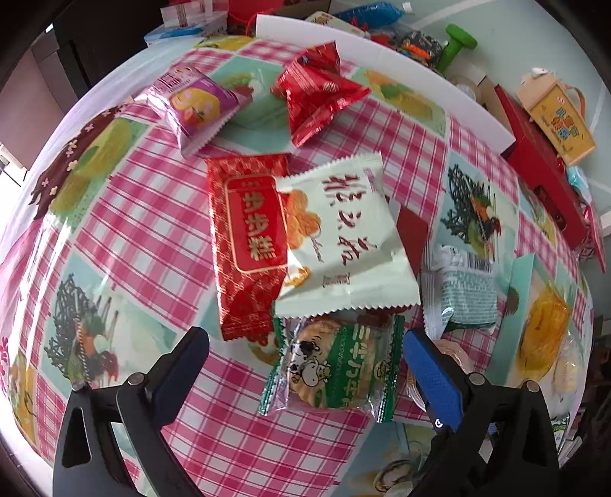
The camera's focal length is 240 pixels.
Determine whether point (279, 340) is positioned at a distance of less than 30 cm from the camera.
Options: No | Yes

Yes

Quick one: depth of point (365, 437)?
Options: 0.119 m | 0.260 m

0.119 m

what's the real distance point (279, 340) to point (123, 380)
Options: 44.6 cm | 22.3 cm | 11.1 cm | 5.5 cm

11.1 cm

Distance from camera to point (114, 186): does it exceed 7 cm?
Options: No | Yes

Yes

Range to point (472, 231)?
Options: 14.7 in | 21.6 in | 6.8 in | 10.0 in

6.8 in

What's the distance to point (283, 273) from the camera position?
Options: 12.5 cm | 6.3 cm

12.5 cm

